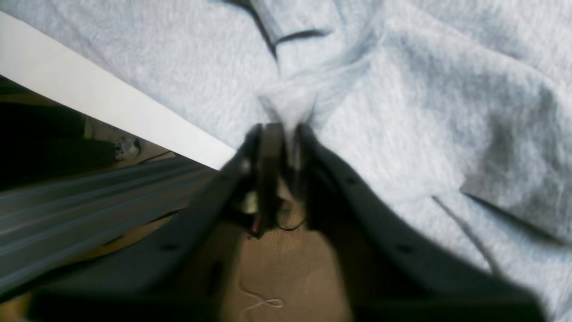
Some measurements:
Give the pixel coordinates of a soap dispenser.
I can't see the soap dispenser here.

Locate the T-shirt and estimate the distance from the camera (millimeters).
(402, 90), 128 mm

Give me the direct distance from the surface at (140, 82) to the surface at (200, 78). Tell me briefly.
About 54 mm, straight-line.

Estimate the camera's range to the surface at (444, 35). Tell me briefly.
116 mm from the camera.

